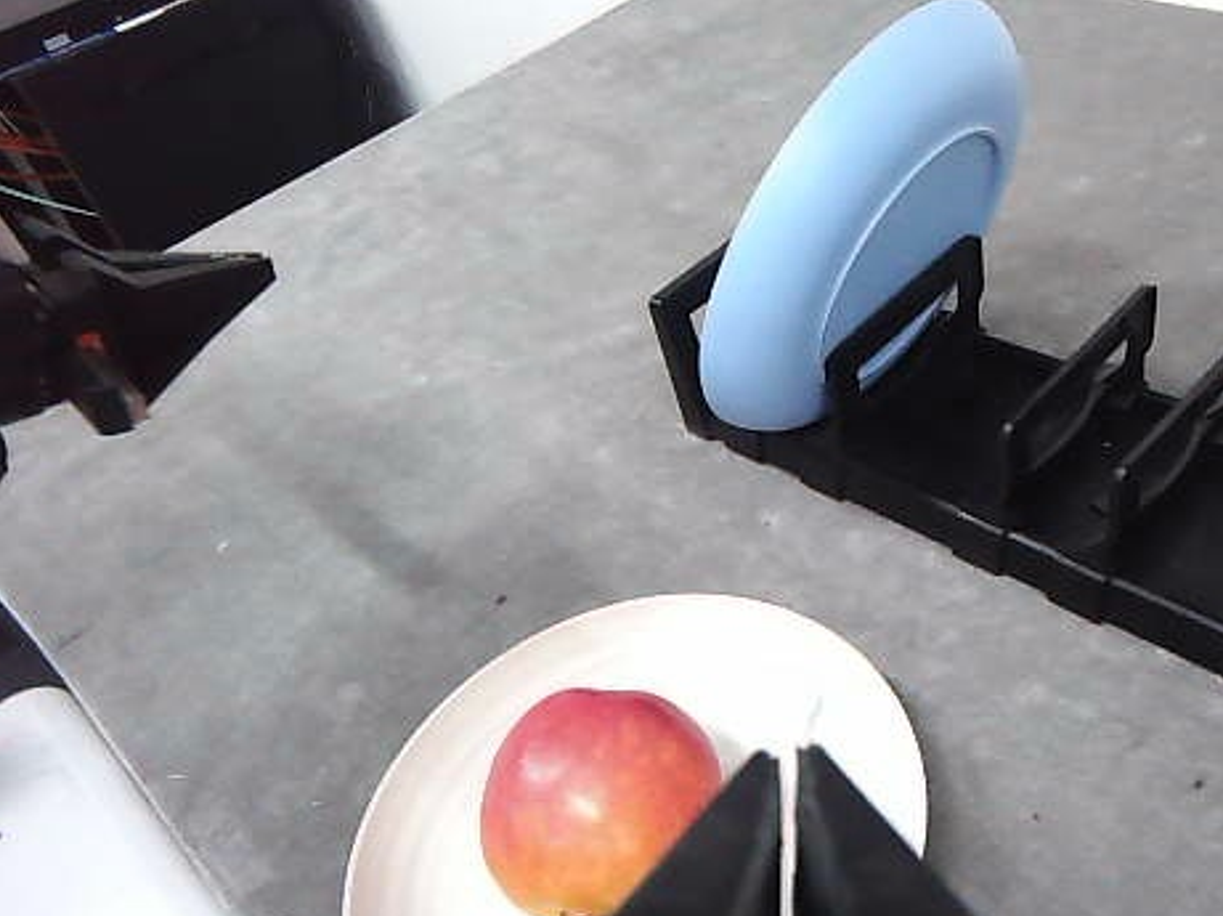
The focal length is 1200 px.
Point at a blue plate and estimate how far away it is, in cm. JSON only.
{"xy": [887, 171], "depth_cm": 43.4}
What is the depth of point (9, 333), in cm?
41.5
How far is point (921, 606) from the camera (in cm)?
48.7
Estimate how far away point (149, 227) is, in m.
1.615
